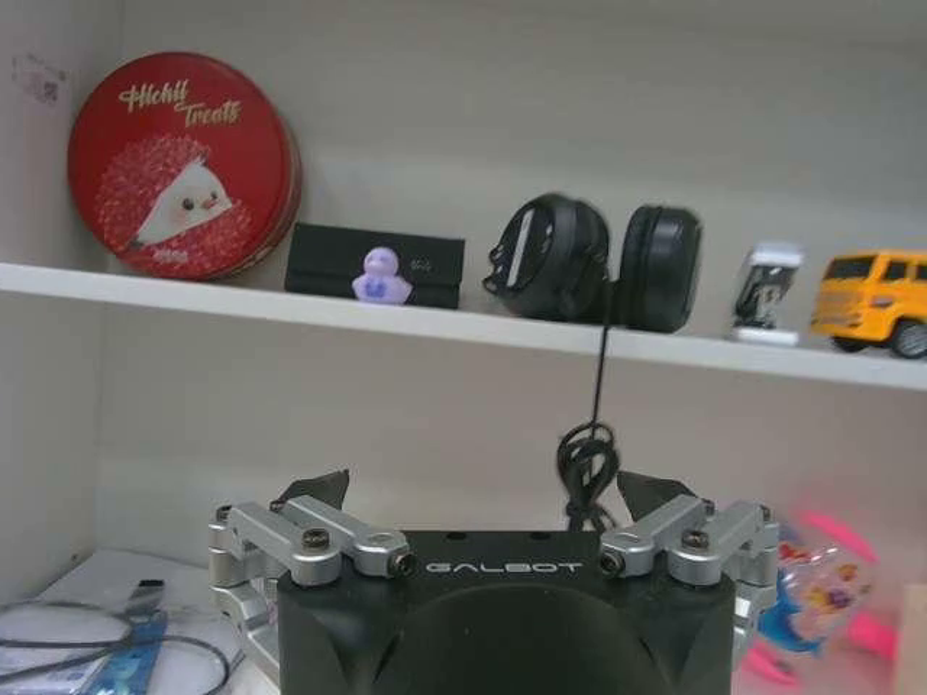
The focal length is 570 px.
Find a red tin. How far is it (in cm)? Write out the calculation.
Location: (181, 165)
Endpoints: (99, 84), (267, 252)
Span in pixels = sqrt((267 - 99)^2 + (252 - 84)^2) = 238 px
Real span: about 22.2 cm
Depth = focal length * real span / span in pixels = 570 * 22.2 / 238 = 53.2 cm
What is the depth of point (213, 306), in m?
0.390
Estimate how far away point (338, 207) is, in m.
0.619
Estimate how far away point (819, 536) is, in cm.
56.8
